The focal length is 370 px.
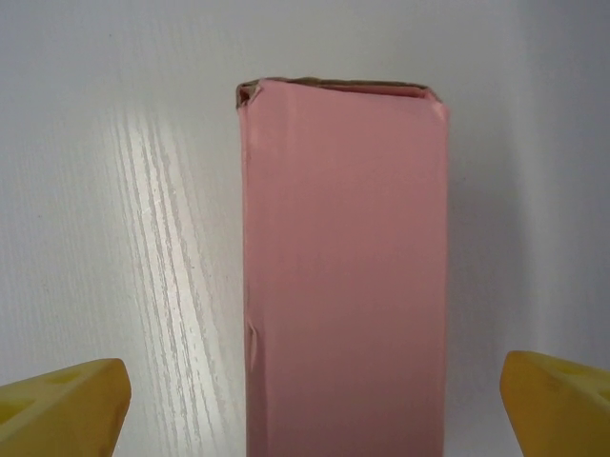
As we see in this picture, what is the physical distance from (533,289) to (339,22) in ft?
0.491

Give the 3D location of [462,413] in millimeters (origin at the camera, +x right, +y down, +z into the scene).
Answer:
(71, 85, 169)

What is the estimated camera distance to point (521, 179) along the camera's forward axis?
0.164 m

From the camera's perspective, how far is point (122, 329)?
182mm

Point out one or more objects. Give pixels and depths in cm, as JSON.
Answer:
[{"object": "box", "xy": [343, 276], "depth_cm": 7.6}]

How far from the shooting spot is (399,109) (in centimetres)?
7.6

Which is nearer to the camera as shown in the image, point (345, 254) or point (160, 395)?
point (345, 254)

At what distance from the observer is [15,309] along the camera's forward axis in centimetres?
18.6

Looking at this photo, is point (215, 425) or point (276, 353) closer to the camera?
point (276, 353)

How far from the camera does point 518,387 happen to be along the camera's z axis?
0.286 ft

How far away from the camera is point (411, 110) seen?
0.076 meters

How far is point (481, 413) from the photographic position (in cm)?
16.8

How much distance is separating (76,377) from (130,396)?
0.021 metres

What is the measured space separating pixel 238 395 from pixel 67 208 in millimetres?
125

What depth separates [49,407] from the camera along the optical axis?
6.8 cm

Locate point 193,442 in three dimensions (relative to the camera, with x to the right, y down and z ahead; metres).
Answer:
(-0.056, 0.105, 0.180)

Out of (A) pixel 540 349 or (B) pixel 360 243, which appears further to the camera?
(A) pixel 540 349

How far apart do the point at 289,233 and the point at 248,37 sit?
0.444ft
